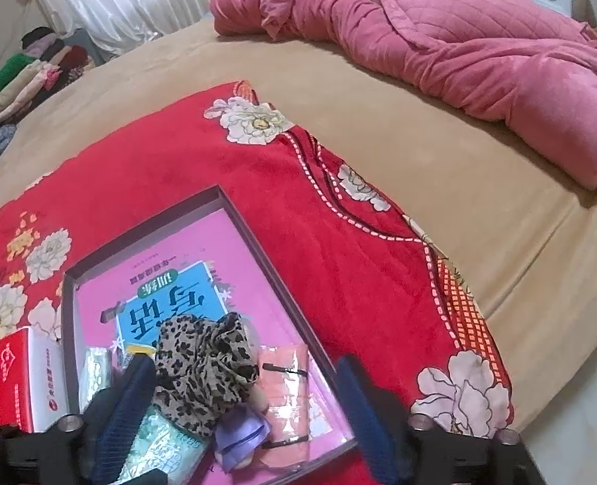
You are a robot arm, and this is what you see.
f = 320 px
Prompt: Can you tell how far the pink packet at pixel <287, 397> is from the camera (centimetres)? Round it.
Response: 21 cm.

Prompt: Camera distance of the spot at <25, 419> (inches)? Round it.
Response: 6 in.

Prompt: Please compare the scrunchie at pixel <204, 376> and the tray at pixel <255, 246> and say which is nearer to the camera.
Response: The scrunchie.

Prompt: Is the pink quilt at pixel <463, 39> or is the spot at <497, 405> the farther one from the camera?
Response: The pink quilt at pixel <463, 39>.

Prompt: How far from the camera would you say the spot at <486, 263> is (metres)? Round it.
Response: 0.27 m.

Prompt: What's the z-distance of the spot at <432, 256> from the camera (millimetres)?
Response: 270 mm.

